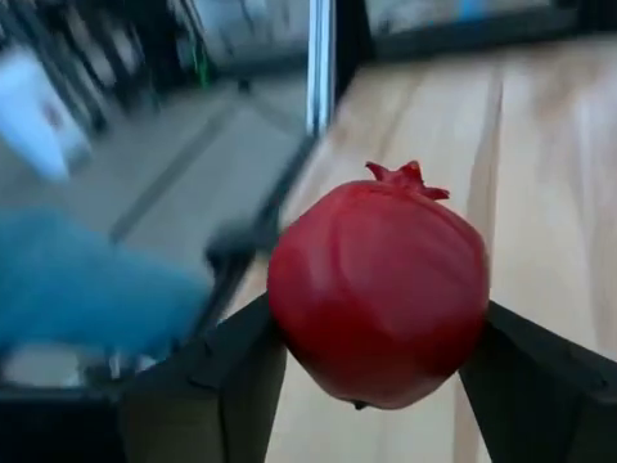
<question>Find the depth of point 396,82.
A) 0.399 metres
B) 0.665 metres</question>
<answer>A</answer>
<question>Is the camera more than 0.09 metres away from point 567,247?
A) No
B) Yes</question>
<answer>B</answer>
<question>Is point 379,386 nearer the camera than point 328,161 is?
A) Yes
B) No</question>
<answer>A</answer>
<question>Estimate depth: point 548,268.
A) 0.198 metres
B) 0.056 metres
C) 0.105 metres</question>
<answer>A</answer>
